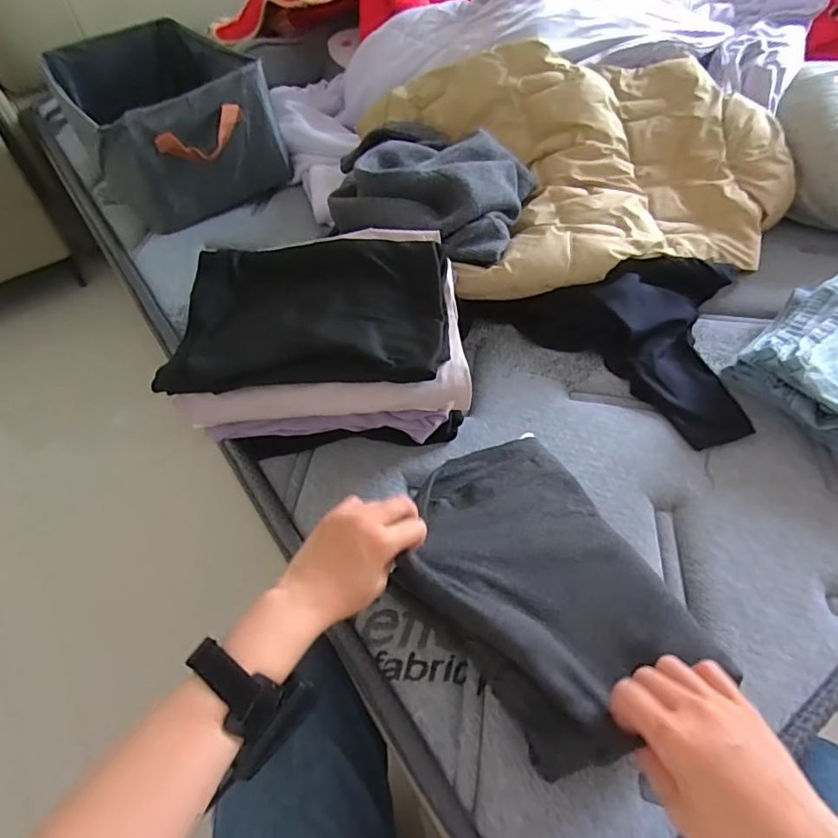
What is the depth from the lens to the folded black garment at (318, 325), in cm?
55.4
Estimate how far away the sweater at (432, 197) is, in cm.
68.3
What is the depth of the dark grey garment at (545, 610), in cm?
44.3
